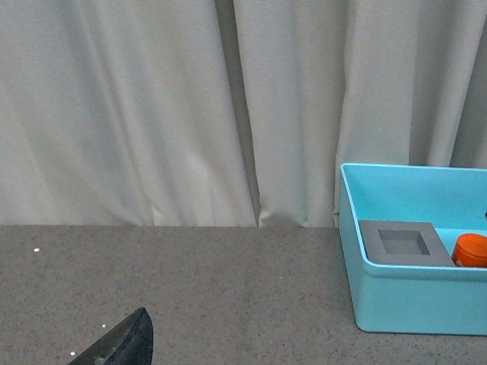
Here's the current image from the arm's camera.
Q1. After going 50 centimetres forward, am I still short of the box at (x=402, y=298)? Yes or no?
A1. No

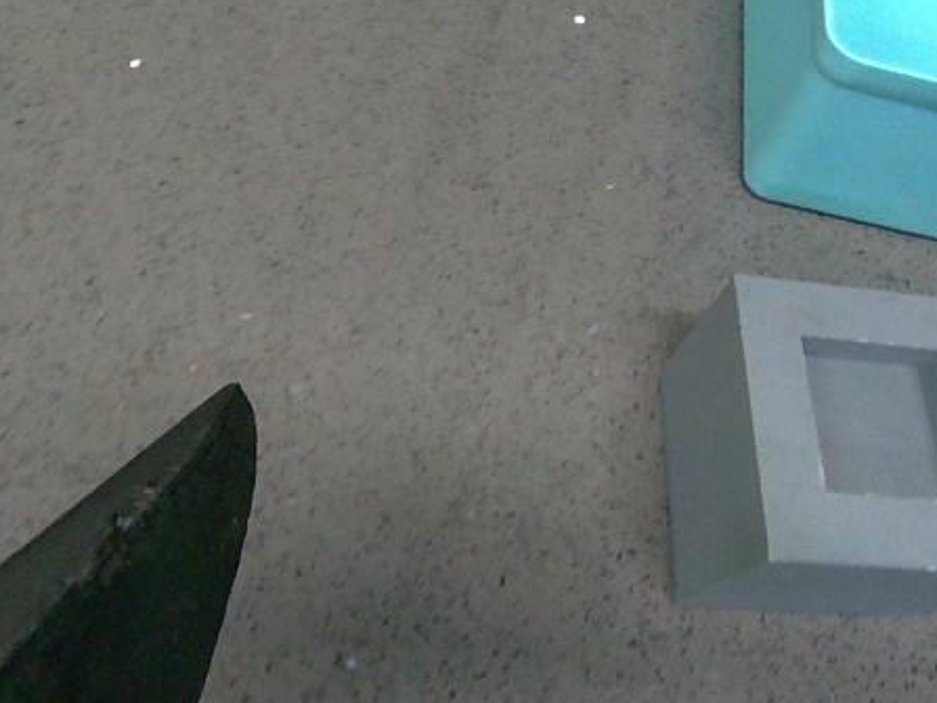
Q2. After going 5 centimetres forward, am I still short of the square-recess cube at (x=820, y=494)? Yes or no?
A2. Yes

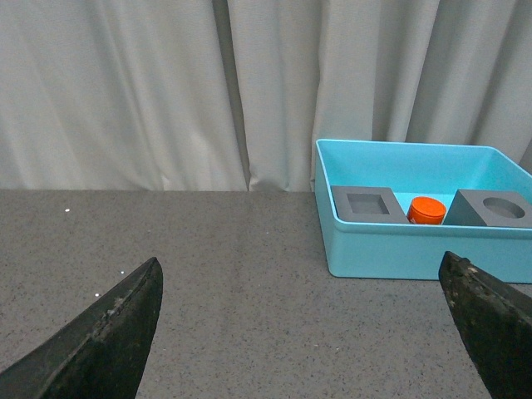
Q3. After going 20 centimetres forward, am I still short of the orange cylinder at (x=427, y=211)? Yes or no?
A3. Yes

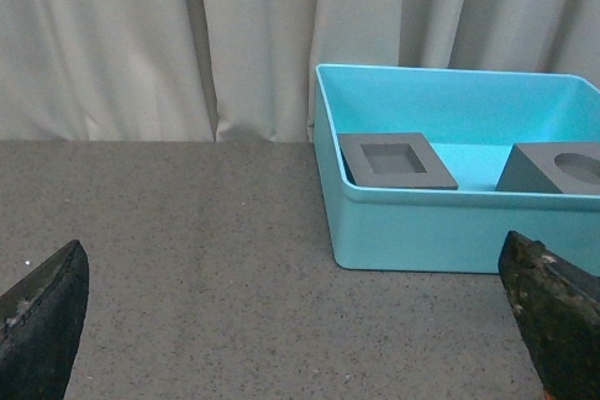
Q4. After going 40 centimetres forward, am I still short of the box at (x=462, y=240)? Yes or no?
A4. No

